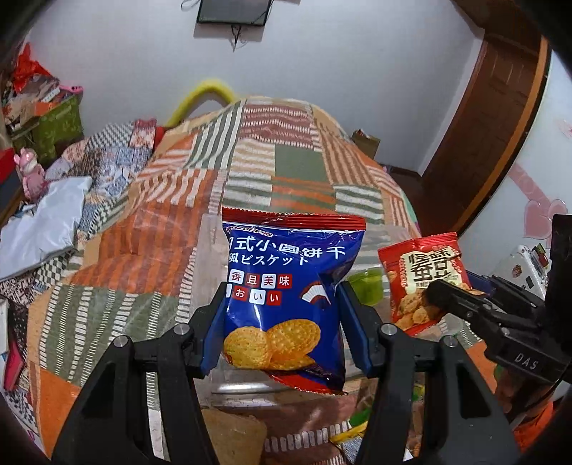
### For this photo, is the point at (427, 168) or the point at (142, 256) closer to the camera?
The point at (142, 256).

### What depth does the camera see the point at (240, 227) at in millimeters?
127 millimeters.

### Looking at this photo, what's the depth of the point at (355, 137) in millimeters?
1344 millimeters.

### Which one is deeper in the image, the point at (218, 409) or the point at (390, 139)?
The point at (390, 139).

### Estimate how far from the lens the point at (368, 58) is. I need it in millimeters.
1123 millimeters.

